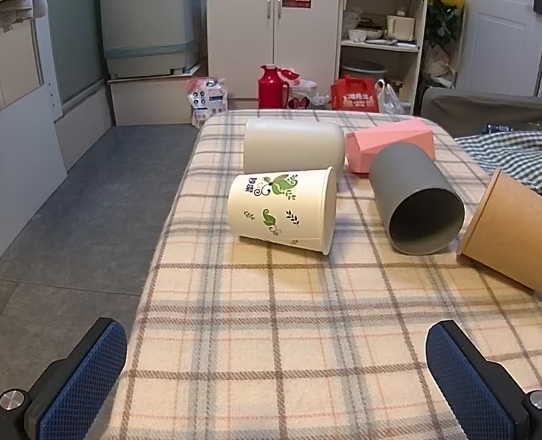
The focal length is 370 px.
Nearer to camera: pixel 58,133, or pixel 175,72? pixel 58,133
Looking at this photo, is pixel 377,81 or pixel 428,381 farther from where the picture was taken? pixel 377,81
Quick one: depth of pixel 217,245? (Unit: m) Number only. 0.32
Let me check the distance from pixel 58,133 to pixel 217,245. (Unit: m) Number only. 1.48
